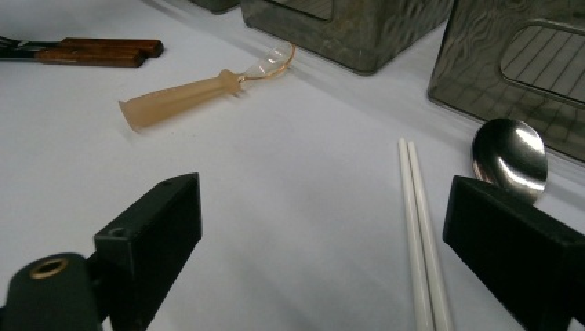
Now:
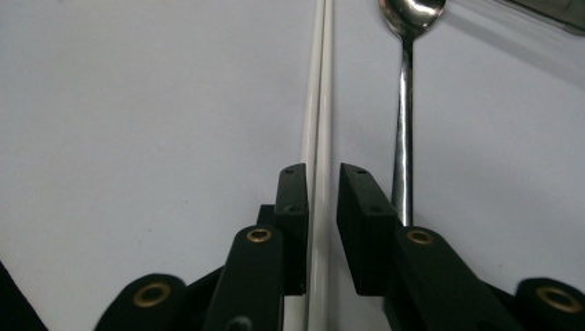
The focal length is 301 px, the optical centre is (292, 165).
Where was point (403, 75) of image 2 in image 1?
hidden
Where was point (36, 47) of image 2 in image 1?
[97, 187]
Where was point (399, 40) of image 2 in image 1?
hidden
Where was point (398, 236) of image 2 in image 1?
on the gripper
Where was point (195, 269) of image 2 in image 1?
out of view
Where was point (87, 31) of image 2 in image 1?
[153, 173]
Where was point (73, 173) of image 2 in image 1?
out of view
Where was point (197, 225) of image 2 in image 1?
out of view
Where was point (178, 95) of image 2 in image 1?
[253, 265]
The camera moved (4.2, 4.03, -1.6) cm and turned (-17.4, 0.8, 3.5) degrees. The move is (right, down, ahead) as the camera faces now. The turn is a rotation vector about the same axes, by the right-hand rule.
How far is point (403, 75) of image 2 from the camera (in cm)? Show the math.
In image 1: hidden, so can't triangulate
Depth by eye ~ 15.0 cm
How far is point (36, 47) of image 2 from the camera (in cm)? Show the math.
In image 1: (97, 187)
Lens distortion: small
Without the rotation = (97, 187) rotated by (17.4, -0.8, -3.5) degrees = (86, 107)
Parallax in y = 107 - 47 = 60 px
Pixels from centre = 107 - 165 = -58 px
Depth = (focal length * move down - pixels from centre * move ahead) / parallax = (301 * 4.03 - (-58) * (-1.6)) / 60 = (1213.03 - 92.8) / 60 = 1120.23 / 60 = 18.7 cm
